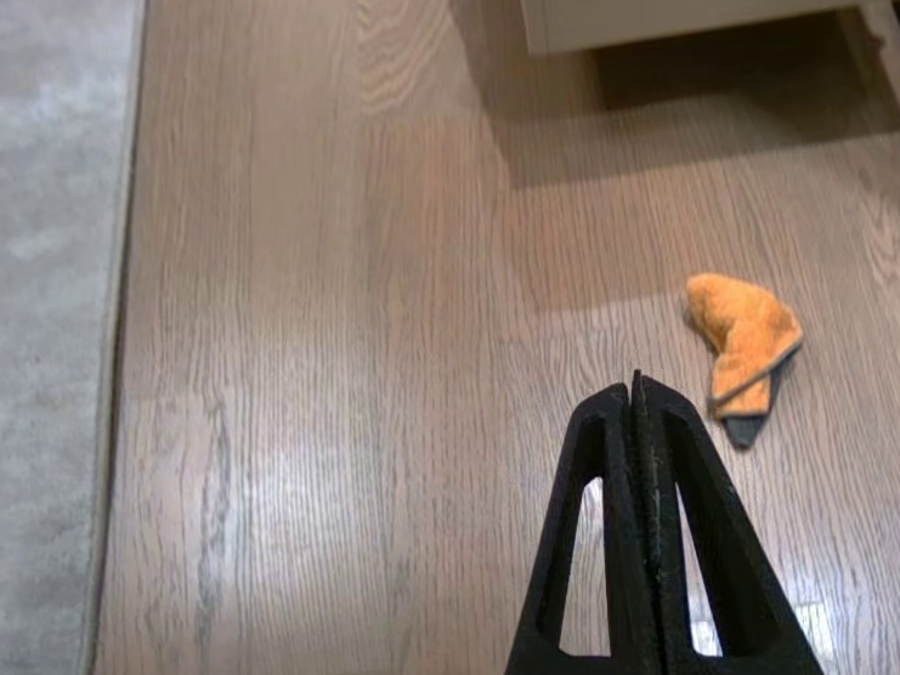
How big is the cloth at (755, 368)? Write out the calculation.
True size ~ 13.2 cm
Edge pixels: (736, 278), (766, 419)
Size in the image = sqrt((766 - 736)**2 + (419 - 278)**2) = 144 px
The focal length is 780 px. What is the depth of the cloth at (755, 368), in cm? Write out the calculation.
Distance from the camera = focal length * true size / size in the image = 780 * 13.2 / 144 = 71.5 cm
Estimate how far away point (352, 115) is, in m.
0.888
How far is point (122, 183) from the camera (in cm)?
86.8
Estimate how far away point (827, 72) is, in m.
0.875
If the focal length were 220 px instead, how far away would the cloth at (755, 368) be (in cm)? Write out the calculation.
Distance from the camera = focal length * true size / size in the image = 220 * 13.2 / 144 = 20.2 cm
